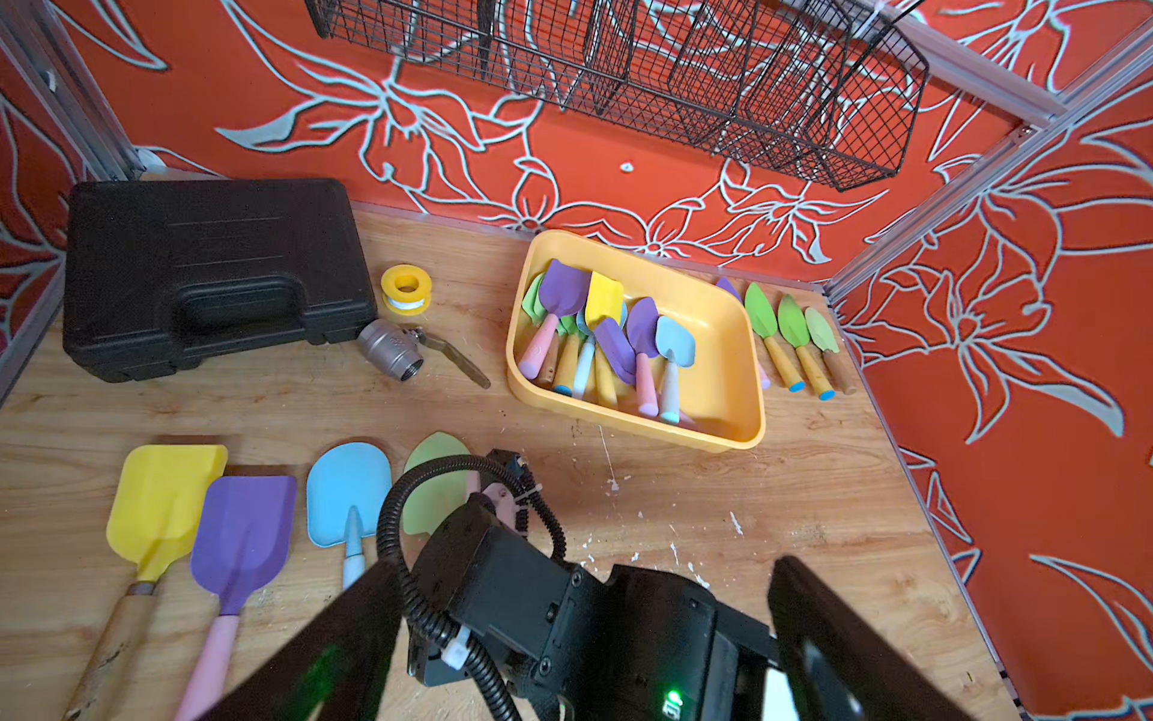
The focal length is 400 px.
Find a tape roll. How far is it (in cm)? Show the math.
Position in the image: (405, 288)
Endpoints: (404, 316), (407, 264)
Apparent size = √((407 − 404)² + (316 − 264)²) = 52 px
Actual size ≈ 6.3 cm
Depth = focal length × actual size ÷ apparent size = 400 × 6.3 ÷ 52 = 48.5 cm
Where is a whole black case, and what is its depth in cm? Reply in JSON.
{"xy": [213, 274], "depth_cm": 38.8}
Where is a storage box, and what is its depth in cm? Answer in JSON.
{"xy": [710, 348], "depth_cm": 66.0}
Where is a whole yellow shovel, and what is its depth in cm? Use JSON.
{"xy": [163, 498], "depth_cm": 34.1}
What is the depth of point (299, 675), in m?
0.064
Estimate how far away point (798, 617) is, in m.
0.082
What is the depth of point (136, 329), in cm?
34.6
